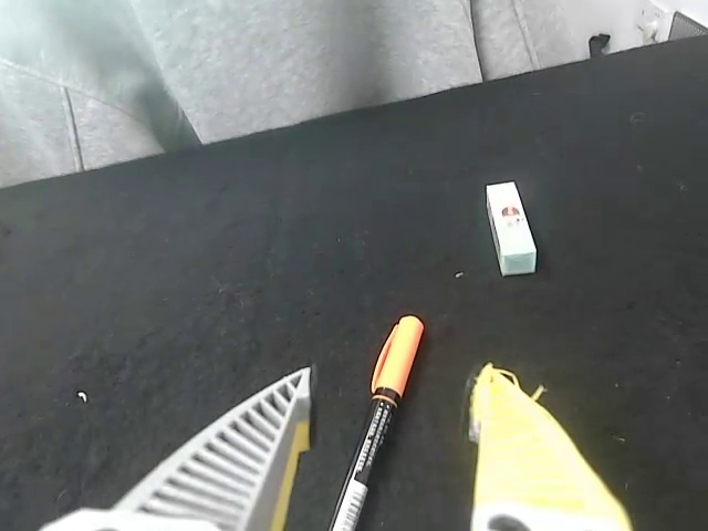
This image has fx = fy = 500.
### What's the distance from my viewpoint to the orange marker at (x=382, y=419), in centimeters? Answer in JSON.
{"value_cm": 21.4}

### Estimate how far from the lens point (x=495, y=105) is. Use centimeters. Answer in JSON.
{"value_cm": 37.6}

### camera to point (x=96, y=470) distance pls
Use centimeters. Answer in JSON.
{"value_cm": 24.1}

